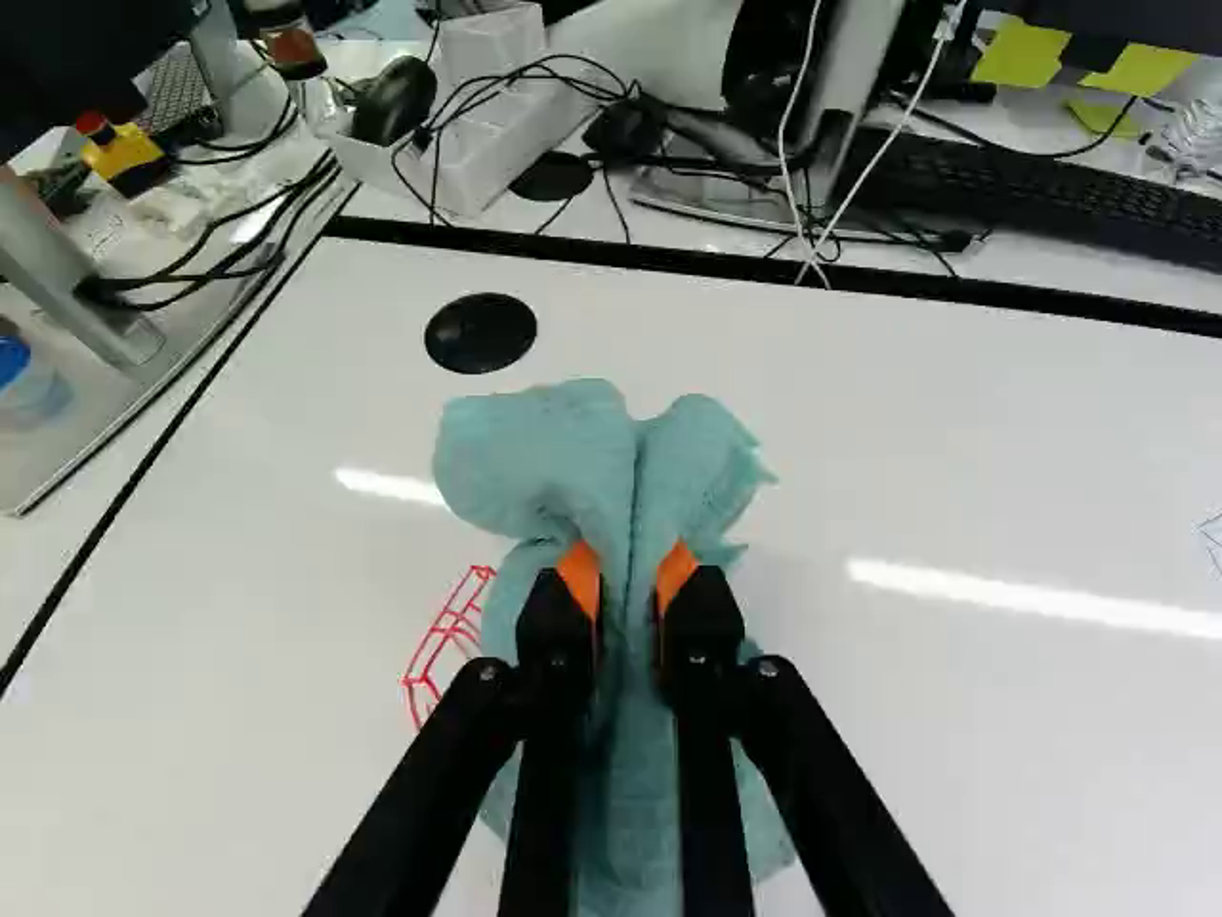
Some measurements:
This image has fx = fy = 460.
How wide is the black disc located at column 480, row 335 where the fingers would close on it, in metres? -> About 0.09 m.
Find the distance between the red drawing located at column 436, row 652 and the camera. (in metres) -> About 0.24 m.
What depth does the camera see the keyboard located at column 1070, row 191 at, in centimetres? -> About 41 cm.
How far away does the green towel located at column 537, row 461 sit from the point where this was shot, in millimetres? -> About 160 mm.
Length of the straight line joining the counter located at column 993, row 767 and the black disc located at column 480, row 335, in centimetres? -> About 41 cm.
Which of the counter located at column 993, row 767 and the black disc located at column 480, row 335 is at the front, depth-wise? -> The counter.
